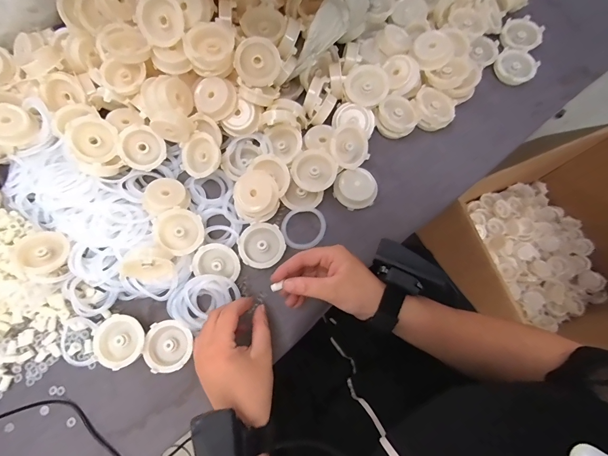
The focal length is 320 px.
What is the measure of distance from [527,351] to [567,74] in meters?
0.393

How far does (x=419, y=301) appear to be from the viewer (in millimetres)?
325

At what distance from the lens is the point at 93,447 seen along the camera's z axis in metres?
0.344

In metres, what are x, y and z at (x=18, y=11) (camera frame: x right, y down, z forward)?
(-0.380, -0.288, 0.431)

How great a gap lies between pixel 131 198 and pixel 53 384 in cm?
22.5

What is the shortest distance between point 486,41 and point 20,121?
2.060 feet

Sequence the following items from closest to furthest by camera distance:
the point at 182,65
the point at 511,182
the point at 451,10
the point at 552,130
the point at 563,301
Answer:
1. the point at 182,65
2. the point at 451,10
3. the point at 563,301
4. the point at 511,182
5. the point at 552,130

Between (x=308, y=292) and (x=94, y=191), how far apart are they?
28.7 cm

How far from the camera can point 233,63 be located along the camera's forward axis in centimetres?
38.4

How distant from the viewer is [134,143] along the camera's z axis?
15.94 inches

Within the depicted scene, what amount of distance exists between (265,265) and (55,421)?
28.3 cm

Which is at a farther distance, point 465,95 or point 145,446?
point 465,95

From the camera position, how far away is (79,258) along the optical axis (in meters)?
0.382

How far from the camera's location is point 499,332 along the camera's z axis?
322 millimetres

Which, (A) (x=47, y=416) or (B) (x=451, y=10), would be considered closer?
(A) (x=47, y=416)

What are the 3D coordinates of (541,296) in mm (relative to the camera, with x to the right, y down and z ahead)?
(679, 197, 927)

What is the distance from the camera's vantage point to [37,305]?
1.209ft

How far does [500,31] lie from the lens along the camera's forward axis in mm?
472

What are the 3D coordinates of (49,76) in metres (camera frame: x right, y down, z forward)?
(-0.315, -0.187, 0.401)

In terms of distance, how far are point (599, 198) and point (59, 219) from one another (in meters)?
1.243

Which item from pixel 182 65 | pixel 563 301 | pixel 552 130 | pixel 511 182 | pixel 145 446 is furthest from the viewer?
pixel 552 130

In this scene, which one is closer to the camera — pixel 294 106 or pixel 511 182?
pixel 294 106

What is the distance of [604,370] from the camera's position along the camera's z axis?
273 millimetres
